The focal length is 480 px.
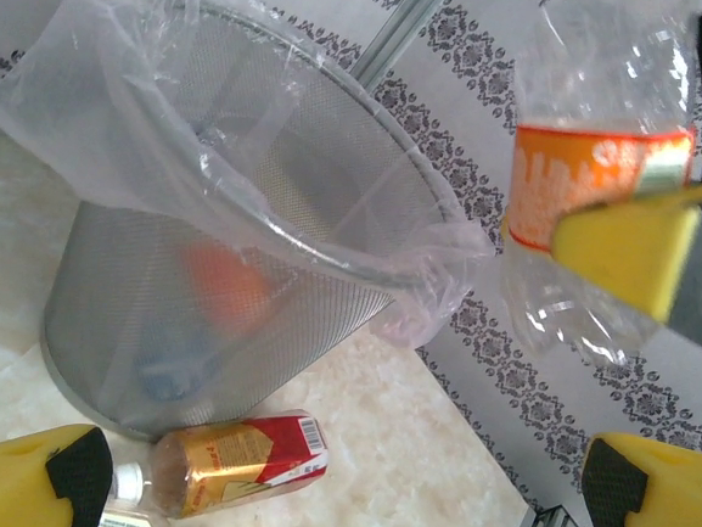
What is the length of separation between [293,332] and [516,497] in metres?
0.539

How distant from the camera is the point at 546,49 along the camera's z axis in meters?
0.160

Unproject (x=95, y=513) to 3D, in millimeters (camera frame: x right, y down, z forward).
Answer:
(-49, 48, 88)

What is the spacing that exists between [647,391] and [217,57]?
66.3 centimetres

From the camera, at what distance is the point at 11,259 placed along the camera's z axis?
427 millimetres

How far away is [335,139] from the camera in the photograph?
45.5cm

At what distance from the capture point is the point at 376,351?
2.255 ft

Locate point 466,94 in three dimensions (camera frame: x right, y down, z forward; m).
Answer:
(0.174, -0.255, 0.732)

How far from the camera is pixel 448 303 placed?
30.0 cm

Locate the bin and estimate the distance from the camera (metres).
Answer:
(241,224), 0.229 metres

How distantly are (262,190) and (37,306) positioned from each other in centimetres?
22.9

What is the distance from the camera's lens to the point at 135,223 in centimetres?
26.4

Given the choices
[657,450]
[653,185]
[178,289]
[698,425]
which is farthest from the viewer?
[698,425]

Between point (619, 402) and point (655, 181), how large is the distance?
0.624 m

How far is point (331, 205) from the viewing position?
468 millimetres

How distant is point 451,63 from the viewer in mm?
740

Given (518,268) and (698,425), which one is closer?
(518,268)
